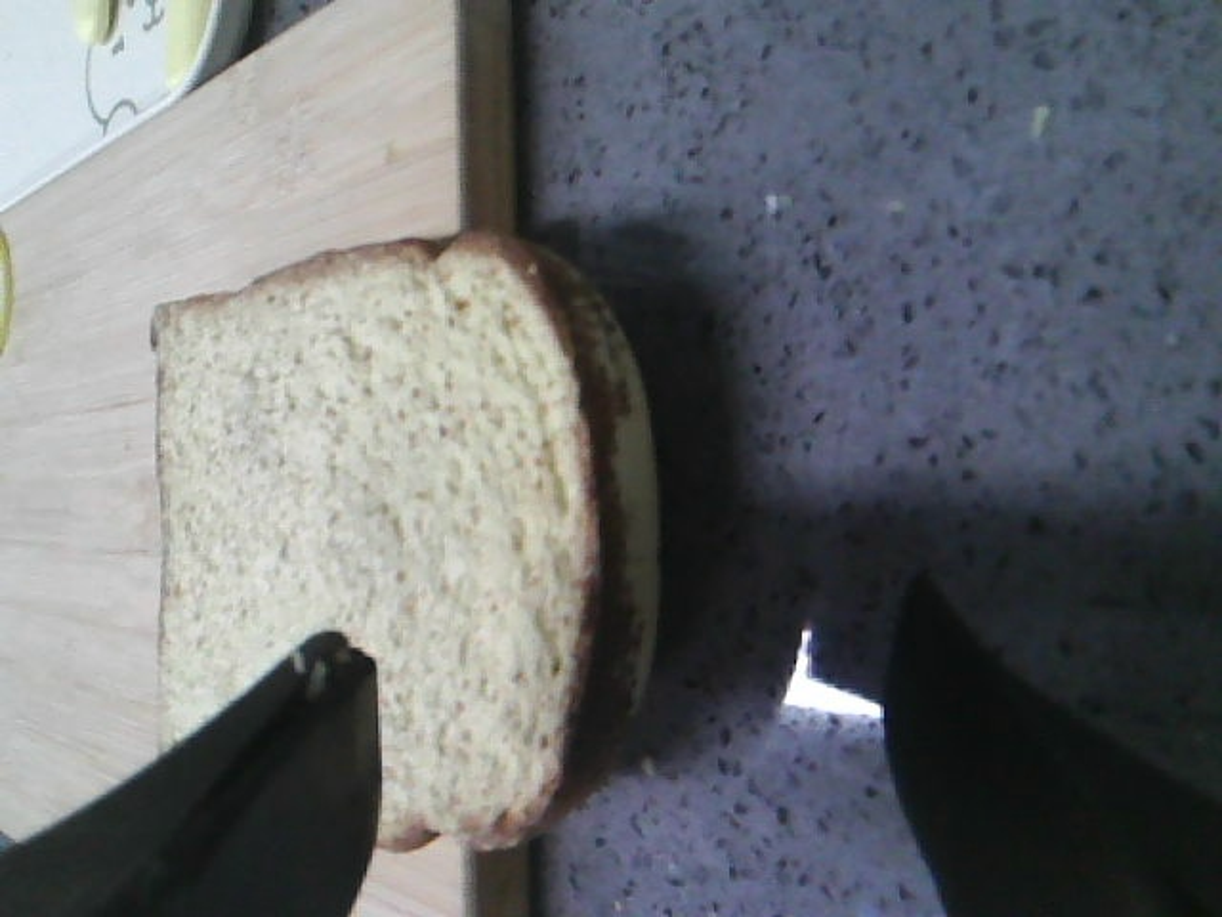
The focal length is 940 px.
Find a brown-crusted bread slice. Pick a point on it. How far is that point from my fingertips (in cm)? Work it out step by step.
Where the fingertips would meet: at (629, 694), depth ≈ 11.7 cm
Brown-crusted bread slice: at (405, 457), depth ≈ 17.0 cm
Forward = object depth - fingertip depth = 17.0 - 11.7 = 5.3 cm
Right of the fingertips ≈ -3.9 cm
Down from the fingertips ≈ -2.8 cm
Distance = sqrt(forward^2 + right^2 + down^2) = sqrt(5.3^2 + (-3.9)^2 + (-2.8)^2) = 7.2 cm
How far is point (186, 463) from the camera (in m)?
0.227
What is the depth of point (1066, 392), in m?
0.130
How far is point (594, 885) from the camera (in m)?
0.182
